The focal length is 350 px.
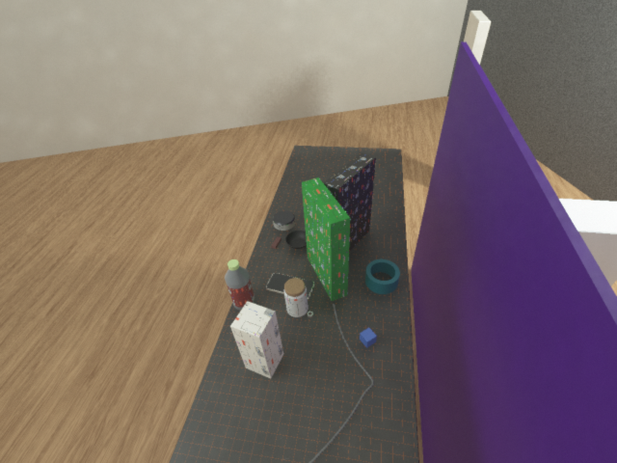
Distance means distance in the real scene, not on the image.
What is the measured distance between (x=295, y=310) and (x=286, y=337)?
3.06 inches

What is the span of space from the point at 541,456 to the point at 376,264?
61.2cm

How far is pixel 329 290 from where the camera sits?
1.046 metres

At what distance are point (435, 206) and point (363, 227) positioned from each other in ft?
1.910

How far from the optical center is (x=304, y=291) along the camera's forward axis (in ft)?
3.160

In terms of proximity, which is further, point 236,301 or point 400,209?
point 400,209

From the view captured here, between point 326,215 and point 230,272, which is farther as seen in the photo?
point 230,272

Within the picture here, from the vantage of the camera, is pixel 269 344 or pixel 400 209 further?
pixel 400 209

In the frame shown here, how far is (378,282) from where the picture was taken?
1040mm

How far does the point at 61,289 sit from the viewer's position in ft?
7.561

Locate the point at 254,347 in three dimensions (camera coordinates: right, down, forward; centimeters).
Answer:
(-12.6, 26.9, 80.3)

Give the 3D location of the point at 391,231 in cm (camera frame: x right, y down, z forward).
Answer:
(30.5, 0.2, 126.8)

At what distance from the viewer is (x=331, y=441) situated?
77.1cm

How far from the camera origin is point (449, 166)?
4.592 feet

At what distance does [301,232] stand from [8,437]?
1.742 meters

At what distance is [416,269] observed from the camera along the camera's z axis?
6.664 feet

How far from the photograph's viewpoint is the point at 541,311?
0.619 metres
